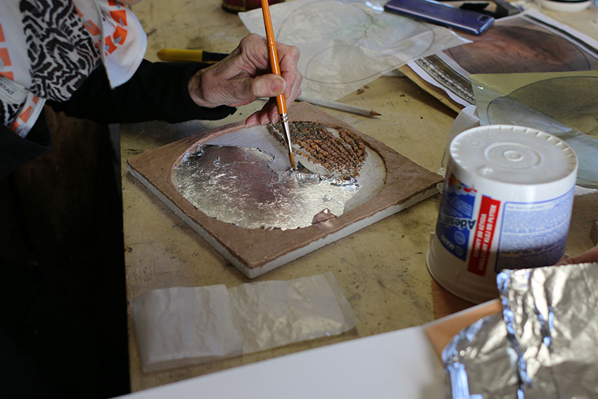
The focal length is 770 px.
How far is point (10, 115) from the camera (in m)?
0.89
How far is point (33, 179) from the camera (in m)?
1.31
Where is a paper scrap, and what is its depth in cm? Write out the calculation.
Location: (236, 320)
Edge pixels: (137, 333), (348, 303)
Size in pixels = √((348 - 137)² + (333 - 303)²) = 213 px
Physical size ≈ 19.3 cm
Depth = focal length · physical size / size in pixels = 770 · 19.3 / 213 = 69.8 cm
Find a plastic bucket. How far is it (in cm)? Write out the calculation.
Location: (501, 207)
Edge pixels: (454, 293), (542, 131)
Size in pixels = √((542 - 454)² + (293 - 131)²) = 184 px
Physical size ≈ 15.9 cm
Depth = focal length · physical size / size in pixels = 770 · 15.9 / 184 = 66.5 cm
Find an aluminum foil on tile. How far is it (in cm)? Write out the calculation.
Location: (257, 188)
Edge pixels: (176, 174), (345, 204)
Size in pixels = √((345 - 176)² + (204 - 174)²) = 172 px
Physical size ≈ 18.9 cm
Depth = focal length · physical size / size in pixels = 770 · 18.9 / 172 = 84.6 cm
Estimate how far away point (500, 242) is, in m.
0.67
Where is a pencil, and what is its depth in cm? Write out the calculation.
Location: (338, 106)
Edge pixels: (297, 97), (381, 114)
Size in pixels = √((381 - 297)² + (114 - 97)²) = 86 px
Physical size ≈ 11.7 cm
Depth = focal length · physical size / size in pixels = 770 · 11.7 / 86 = 104.8 cm
